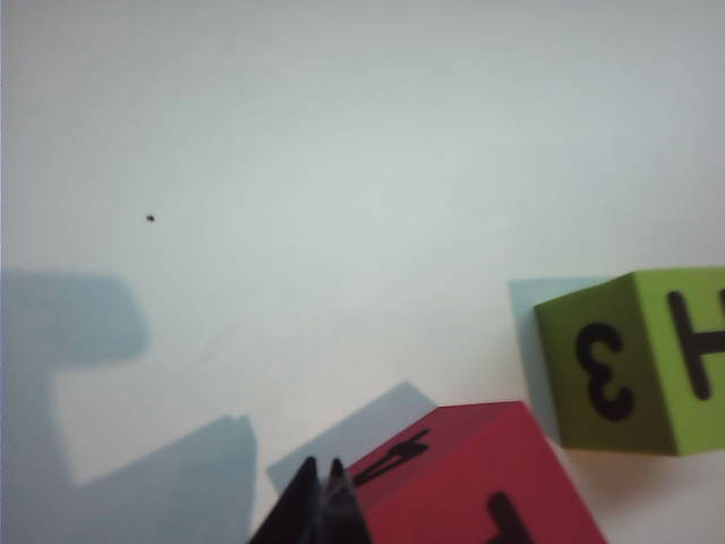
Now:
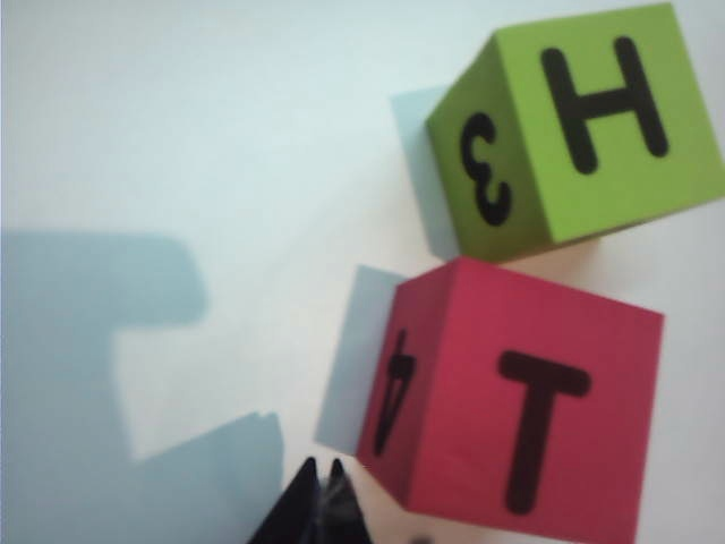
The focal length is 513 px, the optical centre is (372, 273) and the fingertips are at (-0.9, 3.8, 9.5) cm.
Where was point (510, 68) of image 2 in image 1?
[645, 302]
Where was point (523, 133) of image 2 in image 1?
[655, 357]
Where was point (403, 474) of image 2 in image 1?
out of view
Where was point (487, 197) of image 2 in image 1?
[604, 394]
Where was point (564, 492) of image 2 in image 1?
out of view
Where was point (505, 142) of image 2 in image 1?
[632, 356]
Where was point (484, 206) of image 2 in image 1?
[598, 399]
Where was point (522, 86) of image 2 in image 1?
[654, 318]
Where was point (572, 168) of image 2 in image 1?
[692, 393]
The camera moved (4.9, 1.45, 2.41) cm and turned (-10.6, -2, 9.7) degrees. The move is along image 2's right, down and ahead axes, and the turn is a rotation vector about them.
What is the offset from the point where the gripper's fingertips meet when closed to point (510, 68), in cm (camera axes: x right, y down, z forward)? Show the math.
Match in image 1: (645, 302)
Lens distortion: small
Without the rotation = (645, 302) rotated by (10.6, 2, -9.7) degrees = (666, 157)
Disparity in x = 666 − 510 = 156 px
Pixels from centre = 666 − 372 = 294 px
Depth = (focal length × move right − pixels from centre × move ahead) ÷ disparity = (513 × 4.9 − 294 × 2.41) ÷ 156 = (2513.7 − 708.54) ÷ 156 = 1805.16 ÷ 156 = 11.6 cm
Right of the camera = (x − centre x) × depth ÷ focal length = (510 − 372) × 11.6 ÷ 513 = 3.1 cm
Down from the camera = (y − centre y) × depth ÷ focal length = (68 − 273) × 11.6 ÷ 513 = -4.6 cm
From the fingertips = (right, down, depth) − fingertips = (3.1, -4.6, 11.6) − (-0.9, 3.8, 9.5) = (4.0, -8.4, 2.1) cm
If I closed now, would that point be between the fingertips? no
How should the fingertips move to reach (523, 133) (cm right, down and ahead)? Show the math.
Match in image 1: (655, 357)
Lens distortion: small
Without the rotation = (655, 357) rotated by (10.6, 2, -9.7) degrees = (680, 212)
Disparity in x = 680 − 523 = 157 px
Pixels from centre = 680 − 372 = 308 px
Depth = (focal length × move right − pixels from centre × move ahead) ÷ disparity = (513 × 4.9 − 308 × 2.41) ÷ 157 = (2513.7 − 742.28) ÷ 157 = 1771.42 ÷ 157 = 11.3 cm
Right of the camera = (x − centre x) × depth ÷ focal length = (523 − 372) × 11.3 ÷ 513 = 3.3 cm
Down from the camera = (y − centre y) × depth ÷ focal length = (133 − 273) × 11.3 ÷ 513 = -3.1 cm
From the fingertips = (right, down, depth) − fingertips = (3.3, -3.1, 11.3) − (-0.9, 3.8, 9.5) = (4.2, -6.9, 1.8) cm
If I closed now, would that point be between the fingertips? no
